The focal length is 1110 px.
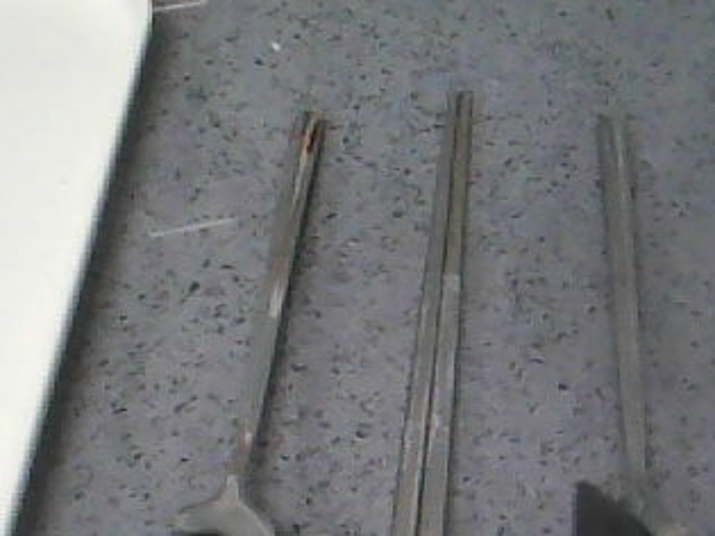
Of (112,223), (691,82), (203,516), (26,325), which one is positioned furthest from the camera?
(691,82)

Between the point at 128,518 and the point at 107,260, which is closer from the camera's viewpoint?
the point at 128,518

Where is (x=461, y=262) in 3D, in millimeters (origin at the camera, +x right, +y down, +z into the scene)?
(29, -2, 314)

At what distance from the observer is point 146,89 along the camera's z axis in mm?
354

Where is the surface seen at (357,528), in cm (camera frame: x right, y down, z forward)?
(0.0, 6.2, 26.6)

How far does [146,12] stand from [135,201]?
68 mm

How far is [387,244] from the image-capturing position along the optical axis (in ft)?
1.045

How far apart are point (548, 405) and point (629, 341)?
0.031m

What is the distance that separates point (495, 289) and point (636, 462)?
6.2 centimetres

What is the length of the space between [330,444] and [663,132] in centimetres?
15.0

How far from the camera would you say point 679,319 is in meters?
0.305

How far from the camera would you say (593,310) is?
0.306 m

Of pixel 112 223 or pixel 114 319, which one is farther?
pixel 112 223

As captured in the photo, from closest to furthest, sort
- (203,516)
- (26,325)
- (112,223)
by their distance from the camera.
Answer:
(203,516)
(26,325)
(112,223)

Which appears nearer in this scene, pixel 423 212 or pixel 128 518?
pixel 128 518

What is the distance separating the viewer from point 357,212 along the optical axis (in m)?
0.326

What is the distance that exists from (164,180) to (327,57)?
0.072 meters

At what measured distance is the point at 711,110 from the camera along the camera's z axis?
0.354 meters

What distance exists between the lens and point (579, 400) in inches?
11.36

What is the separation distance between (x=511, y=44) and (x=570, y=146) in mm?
48

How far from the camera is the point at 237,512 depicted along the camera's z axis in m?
0.267

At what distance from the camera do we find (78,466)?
0.274 meters

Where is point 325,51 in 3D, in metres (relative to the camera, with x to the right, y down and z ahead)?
(-0.010, -0.070, 0.367)
